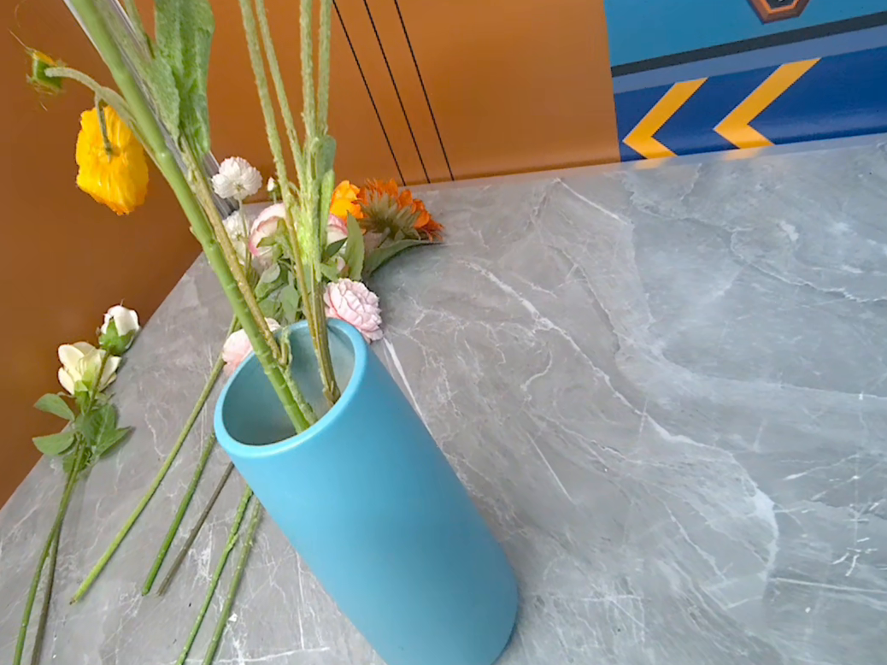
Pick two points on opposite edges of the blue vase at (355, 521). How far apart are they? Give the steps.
Real size ≈ 7.7 cm
Edges: (302, 558), (446, 459)
Apparent size = √((446 − 302)² + (558 − 459)²) = 175 px
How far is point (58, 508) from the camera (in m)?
0.609
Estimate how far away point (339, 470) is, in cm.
22.3
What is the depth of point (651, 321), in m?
0.454
